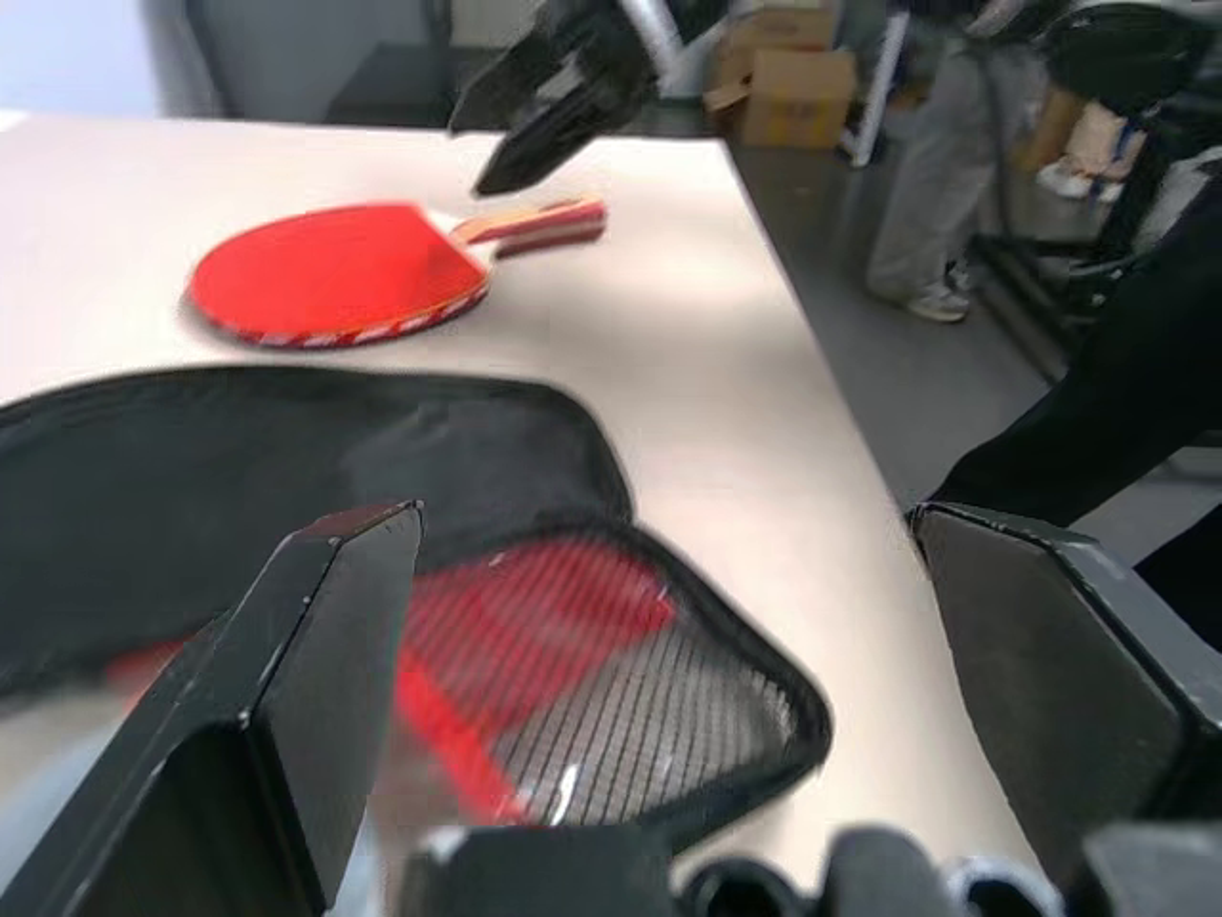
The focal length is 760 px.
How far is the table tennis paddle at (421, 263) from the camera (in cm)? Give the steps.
Physical size ≈ 24.5 cm
Opposite edges: (192, 302), (602, 233)
Size in pixels = √((602 − 192)² + (302 − 233)²) = 416 px
Depth = focal length × physical size / size in pixels = 760 × 24.5 / 416 = 44.8 cm
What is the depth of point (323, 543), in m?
0.08
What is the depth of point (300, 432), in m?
0.33
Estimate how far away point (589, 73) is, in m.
0.34
